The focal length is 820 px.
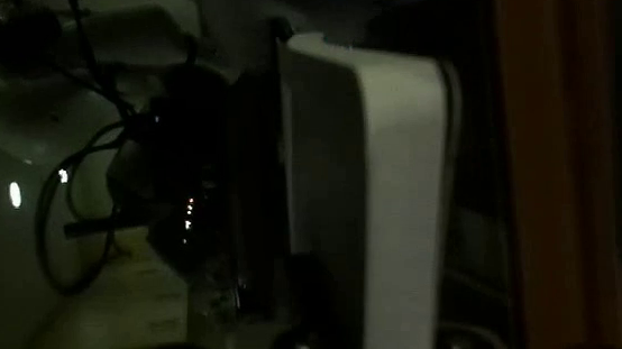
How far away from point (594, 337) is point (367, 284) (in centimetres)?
30.1

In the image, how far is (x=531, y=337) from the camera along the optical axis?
1.319ft

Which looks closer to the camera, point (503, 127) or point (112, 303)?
point (503, 127)

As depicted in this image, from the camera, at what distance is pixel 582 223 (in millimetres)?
389

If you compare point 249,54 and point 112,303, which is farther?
point 112,303

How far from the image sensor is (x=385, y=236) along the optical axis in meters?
0.12

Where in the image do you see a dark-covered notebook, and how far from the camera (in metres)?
[381,192], 0.118 metres

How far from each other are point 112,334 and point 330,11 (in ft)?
13.31

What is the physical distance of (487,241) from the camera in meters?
0.44

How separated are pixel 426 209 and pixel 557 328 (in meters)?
0.30

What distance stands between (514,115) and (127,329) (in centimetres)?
493.0

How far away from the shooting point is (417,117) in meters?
0.12

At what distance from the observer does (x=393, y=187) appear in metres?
0.12

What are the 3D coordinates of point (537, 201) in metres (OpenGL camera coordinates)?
(0.101, -0.013, -0.394)

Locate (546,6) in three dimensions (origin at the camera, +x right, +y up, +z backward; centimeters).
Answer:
(10.0, 7.3, -38.5)

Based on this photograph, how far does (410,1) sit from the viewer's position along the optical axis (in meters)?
0.62

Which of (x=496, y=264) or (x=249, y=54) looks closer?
(x=496, y=264)

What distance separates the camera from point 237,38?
140.1 centimetres
